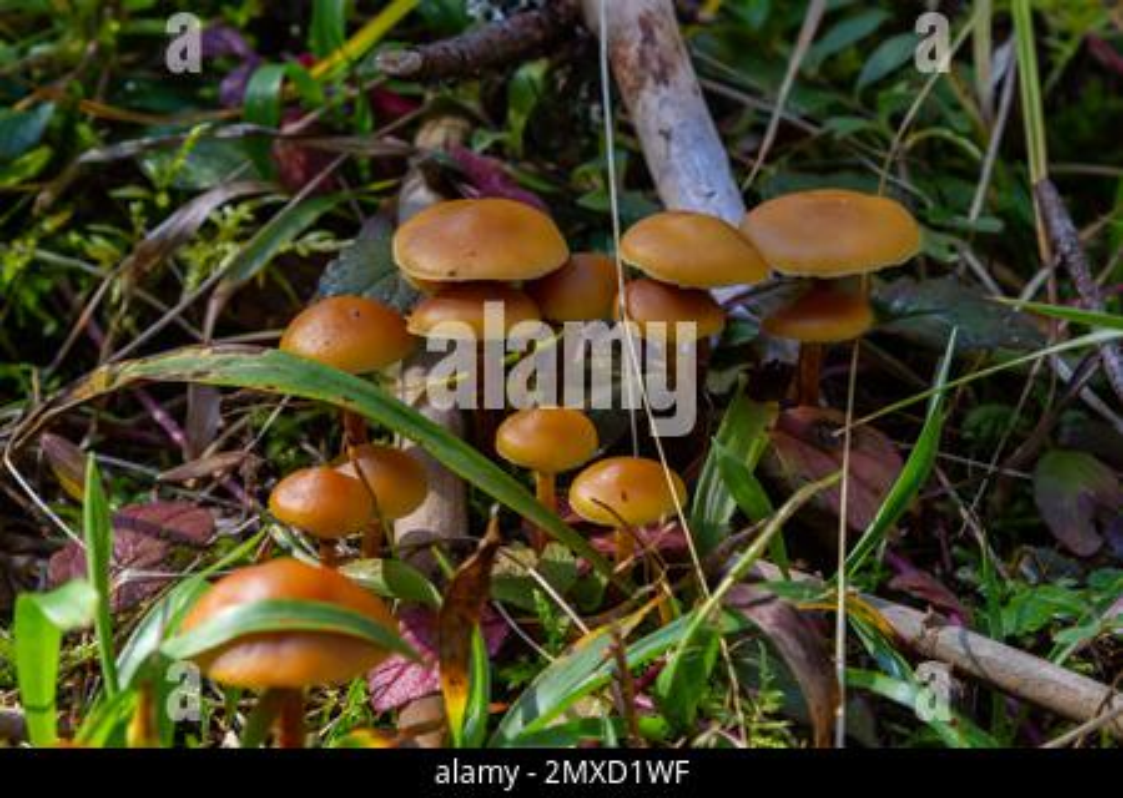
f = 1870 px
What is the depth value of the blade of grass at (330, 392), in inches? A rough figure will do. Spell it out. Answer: fourteen inches
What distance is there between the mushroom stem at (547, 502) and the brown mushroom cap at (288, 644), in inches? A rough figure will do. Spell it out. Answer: four inches
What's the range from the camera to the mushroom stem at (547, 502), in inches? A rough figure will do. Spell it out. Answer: sixteen inches
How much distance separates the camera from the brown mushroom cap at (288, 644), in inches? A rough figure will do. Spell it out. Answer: twelve inches
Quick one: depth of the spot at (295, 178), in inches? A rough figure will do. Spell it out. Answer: twenty inches
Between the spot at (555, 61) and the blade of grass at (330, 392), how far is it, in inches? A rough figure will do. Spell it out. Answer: seven inches
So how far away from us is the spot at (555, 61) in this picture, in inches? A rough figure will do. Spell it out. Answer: twenty inches
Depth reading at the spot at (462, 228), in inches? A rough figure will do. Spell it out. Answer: fifteen inches
